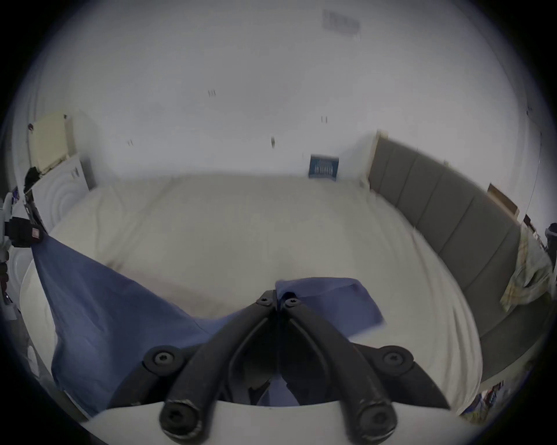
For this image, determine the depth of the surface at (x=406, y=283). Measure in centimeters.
33.4cm
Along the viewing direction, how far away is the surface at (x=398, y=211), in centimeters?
59.6cm
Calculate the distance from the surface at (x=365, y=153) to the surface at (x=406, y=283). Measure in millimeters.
831mm
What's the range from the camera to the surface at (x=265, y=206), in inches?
24.3in
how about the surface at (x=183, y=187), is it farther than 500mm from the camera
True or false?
True
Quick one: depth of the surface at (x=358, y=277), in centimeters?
36.6cm
